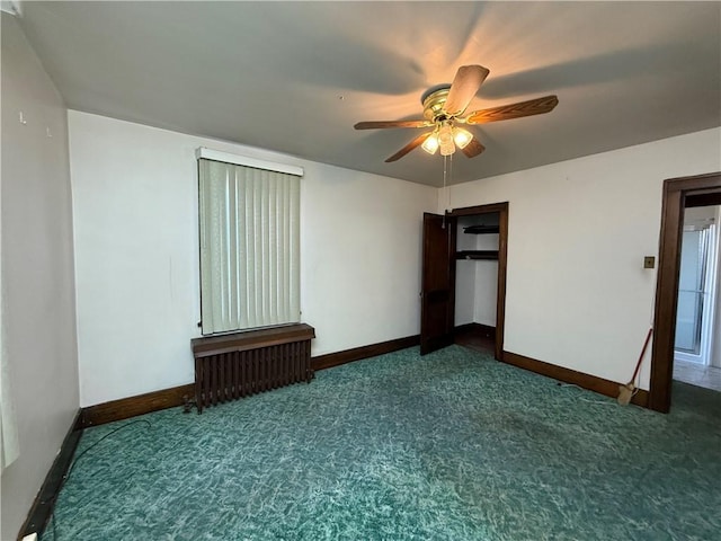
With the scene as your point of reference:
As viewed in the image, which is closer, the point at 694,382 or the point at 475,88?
the point at 475,88

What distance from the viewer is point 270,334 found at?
9.93 feet

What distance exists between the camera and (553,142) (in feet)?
9.11

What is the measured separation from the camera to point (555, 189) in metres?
3.38

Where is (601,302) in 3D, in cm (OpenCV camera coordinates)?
(260, 35, 306)

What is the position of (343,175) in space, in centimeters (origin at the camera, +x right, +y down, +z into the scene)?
(-23, -124, 369)

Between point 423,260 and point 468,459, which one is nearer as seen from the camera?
point 468,459

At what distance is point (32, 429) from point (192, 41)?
219cm

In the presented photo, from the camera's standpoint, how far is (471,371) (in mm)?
3559

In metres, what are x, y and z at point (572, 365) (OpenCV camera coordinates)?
(2.44, 1.09, 3.24)

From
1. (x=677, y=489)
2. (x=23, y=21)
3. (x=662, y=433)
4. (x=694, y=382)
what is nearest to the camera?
(x=23, y=21)

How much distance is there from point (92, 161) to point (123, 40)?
1268 mm

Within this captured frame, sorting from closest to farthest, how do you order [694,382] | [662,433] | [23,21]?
[23,21]
[662,433]
[694,382]

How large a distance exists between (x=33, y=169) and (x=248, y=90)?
4.30 ft

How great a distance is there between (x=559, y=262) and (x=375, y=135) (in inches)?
103

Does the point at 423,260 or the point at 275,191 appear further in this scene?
the point at 423,260

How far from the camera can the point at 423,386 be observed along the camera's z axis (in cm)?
316

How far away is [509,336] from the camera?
3832mm

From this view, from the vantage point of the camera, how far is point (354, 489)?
1729mm

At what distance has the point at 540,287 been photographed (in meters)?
3.56

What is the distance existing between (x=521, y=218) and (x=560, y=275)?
87cm

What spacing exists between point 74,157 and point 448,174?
3.94m

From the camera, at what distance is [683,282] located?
416 centimetres
